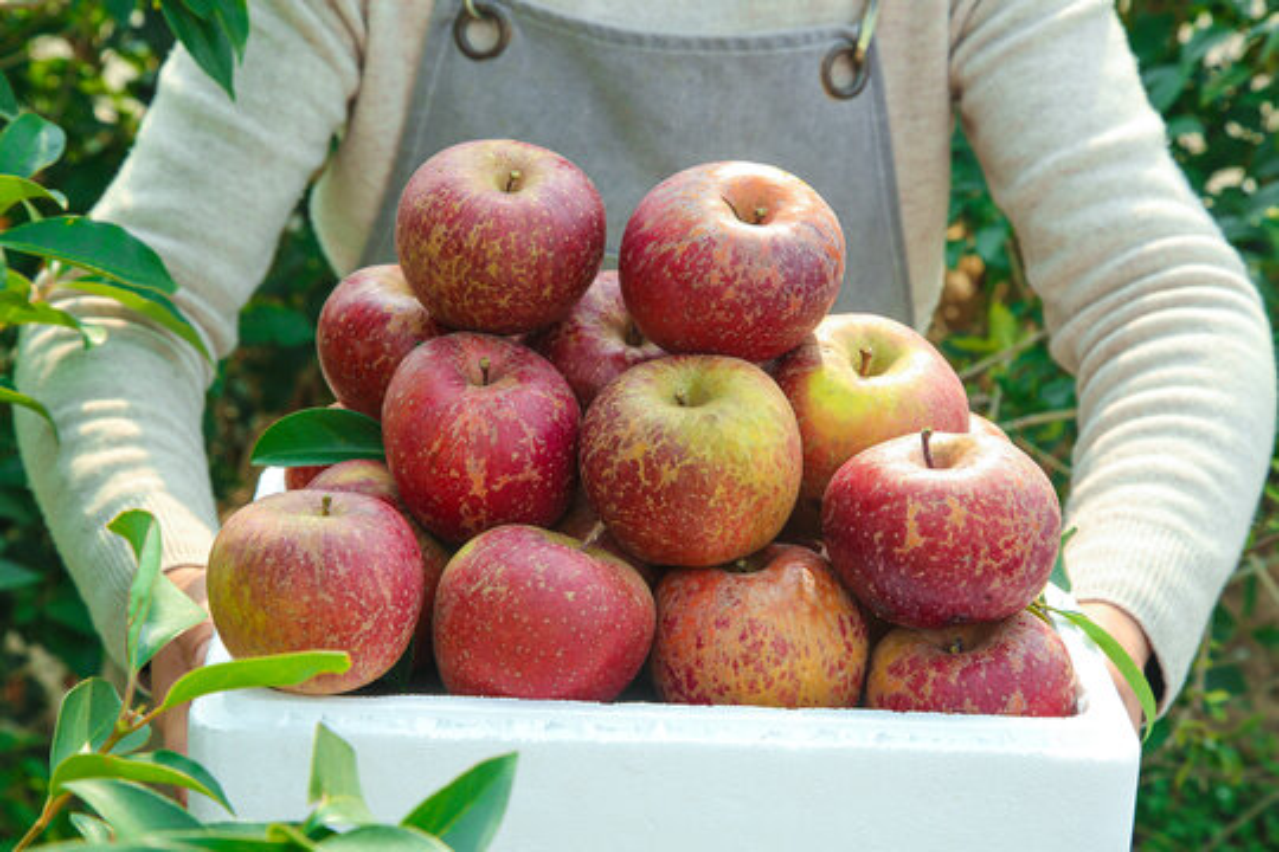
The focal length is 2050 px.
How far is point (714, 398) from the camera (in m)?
0.786
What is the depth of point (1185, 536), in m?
1.084
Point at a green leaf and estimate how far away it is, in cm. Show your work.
Pixel: (256, 673)
Opposite edges: (169, 689), (349, 656)
Span in the image = √((349 - 169)² + (689 - 656)²) = 183 px
Real span ≈ 5.6 cm
Depth = focal length · real span / span in the image = 2050 · 5.6 / 183 = 62.7 cm
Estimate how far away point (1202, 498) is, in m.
1.106
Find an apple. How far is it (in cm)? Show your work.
Pixel: (941, 528)
Opposite edges: (823, 524), (1059, 533)
Span in the image = √((1059 - 823)² + (533 - 524)²) = 236 px
Real span ≈ 8.7 cm
Depth = focal length · real span / span in the image = 2050 · 8.7 / 236 = 75.6 cm
